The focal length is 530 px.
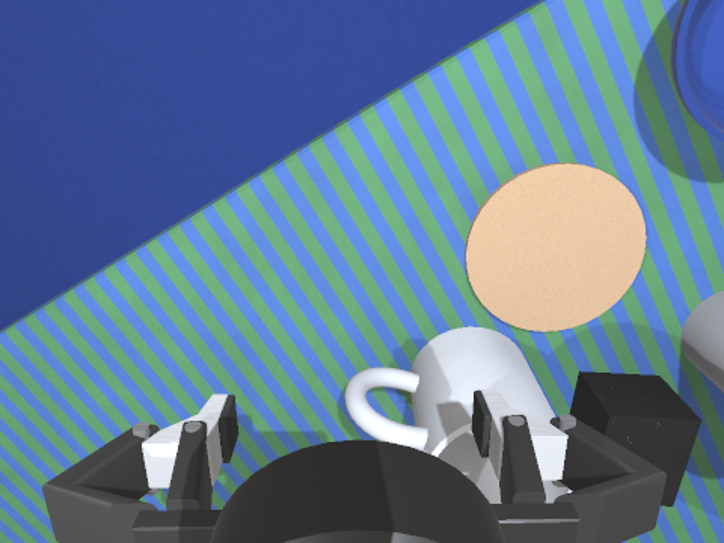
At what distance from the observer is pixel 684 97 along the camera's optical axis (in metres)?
0.212

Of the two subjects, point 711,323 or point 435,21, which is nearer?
point 711,323

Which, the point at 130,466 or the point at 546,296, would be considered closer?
the point at 130,466

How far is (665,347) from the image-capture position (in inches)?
11.34

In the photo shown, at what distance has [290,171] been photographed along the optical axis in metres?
0.256

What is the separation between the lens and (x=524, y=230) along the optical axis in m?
0.261

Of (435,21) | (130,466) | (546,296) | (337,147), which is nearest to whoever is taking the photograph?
(130,466)

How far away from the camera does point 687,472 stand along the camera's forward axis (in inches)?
12.52

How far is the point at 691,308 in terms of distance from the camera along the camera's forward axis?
0.280 metres

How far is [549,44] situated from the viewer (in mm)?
235

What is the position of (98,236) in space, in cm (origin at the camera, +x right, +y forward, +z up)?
(-52.8, 106.3, 7.1)

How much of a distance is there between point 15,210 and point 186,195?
0.344 metres

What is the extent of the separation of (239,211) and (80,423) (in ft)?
0.540

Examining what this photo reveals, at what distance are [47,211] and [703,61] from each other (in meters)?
1.120

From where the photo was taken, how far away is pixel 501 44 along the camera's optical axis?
235mm

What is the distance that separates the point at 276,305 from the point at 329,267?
0.036 m

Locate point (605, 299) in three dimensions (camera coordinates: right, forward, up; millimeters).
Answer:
(125, 274, -14)
